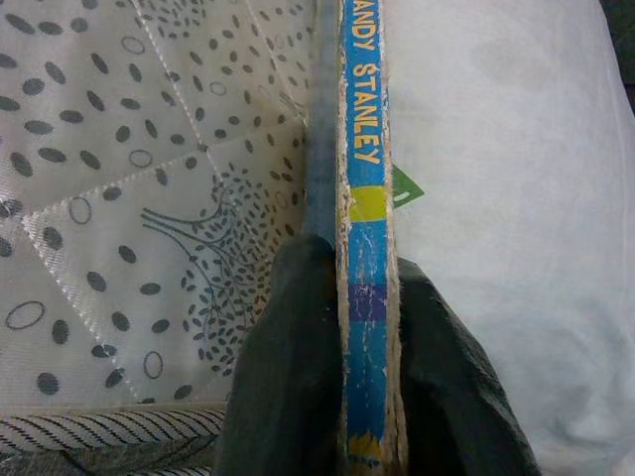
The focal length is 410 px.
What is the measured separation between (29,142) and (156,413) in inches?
4.24

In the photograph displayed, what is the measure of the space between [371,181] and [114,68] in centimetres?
14.7

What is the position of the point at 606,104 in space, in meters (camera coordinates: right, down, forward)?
(0.166, -0.076, 0.233)

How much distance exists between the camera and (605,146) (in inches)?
8.78

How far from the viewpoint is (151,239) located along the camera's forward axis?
0.17 metres

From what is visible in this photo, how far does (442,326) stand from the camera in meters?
0.06

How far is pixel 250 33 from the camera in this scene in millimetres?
240

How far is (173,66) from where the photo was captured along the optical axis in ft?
0.62

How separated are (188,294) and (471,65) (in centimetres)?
19.1

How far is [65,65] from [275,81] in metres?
0.12

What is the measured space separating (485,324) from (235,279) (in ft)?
0.39

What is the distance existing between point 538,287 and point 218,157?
6.61 inches

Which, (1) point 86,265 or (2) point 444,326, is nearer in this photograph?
(2) point 444,326

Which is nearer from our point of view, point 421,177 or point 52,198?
point 52,198

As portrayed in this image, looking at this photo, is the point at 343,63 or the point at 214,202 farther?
the point at 214,202

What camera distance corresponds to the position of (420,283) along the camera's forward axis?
0.239ft

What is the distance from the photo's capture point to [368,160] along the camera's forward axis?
2.92 inches

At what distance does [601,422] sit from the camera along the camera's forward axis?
0.725 feet

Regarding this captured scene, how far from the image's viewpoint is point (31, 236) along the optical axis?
0.13 metres

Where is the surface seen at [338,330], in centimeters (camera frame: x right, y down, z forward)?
(0.3, 1.5, 6.4)

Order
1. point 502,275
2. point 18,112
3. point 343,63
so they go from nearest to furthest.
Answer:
1. point 343,63
2. point 18,112
3. point 502,275

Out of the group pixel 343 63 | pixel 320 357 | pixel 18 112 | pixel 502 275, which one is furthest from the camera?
pixel 502 275

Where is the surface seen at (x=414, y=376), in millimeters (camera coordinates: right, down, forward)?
(14, 20, 58)
